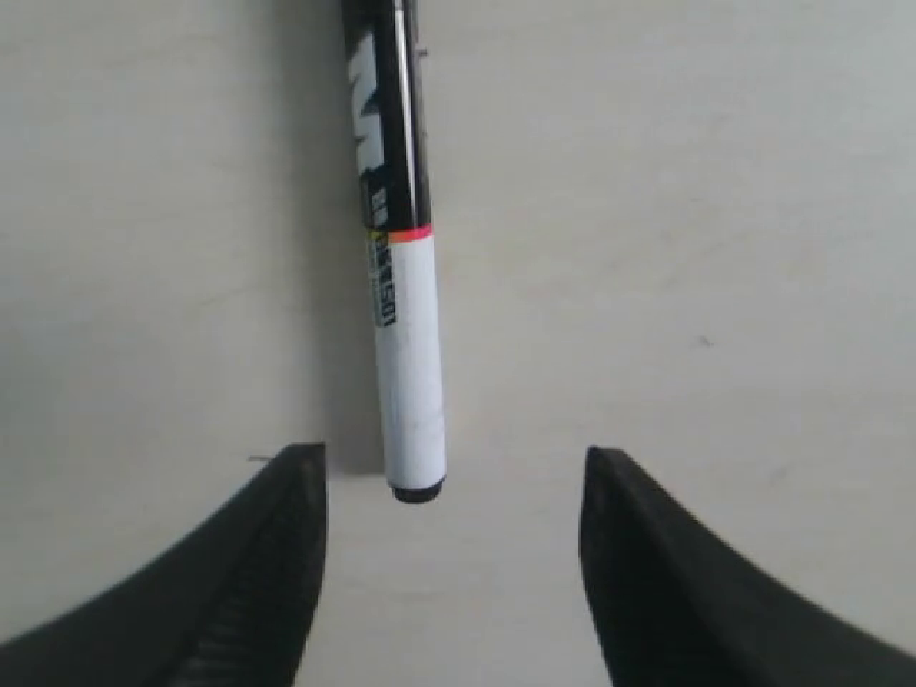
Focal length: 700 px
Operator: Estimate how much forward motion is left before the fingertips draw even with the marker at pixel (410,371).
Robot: The marker lies ahead of the gripper tips, along the gripper axis, by 0.042 m.
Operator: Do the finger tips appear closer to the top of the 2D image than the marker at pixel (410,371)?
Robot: No.
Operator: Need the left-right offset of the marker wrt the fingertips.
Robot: The side-to-side move that centers the gripper on the marker is 0.012 m left.
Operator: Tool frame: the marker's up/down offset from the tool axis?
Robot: In gripper coordinates, the vertical delta from the gripper's pointing axis to the marker is 0.004 m up.
